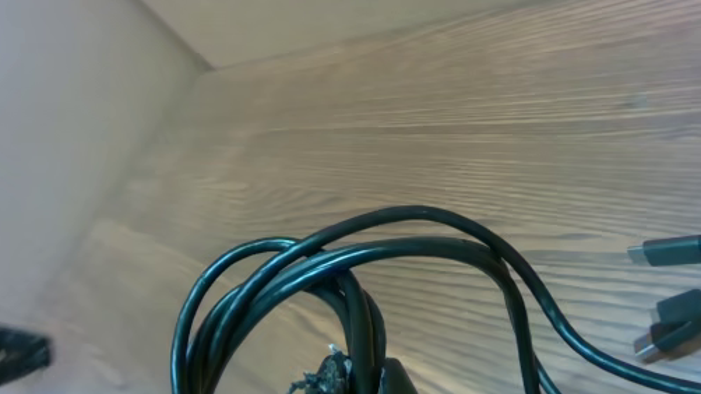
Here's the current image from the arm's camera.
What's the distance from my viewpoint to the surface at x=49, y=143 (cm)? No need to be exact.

About 87 cm.

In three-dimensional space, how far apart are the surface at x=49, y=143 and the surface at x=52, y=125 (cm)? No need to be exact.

Around 3 cm.

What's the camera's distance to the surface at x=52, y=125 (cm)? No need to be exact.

Close to 87 cm.

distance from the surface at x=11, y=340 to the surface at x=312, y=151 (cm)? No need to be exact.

My estimate is 38 cm.

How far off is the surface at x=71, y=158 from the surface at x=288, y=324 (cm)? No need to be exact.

It's about 70 cm.

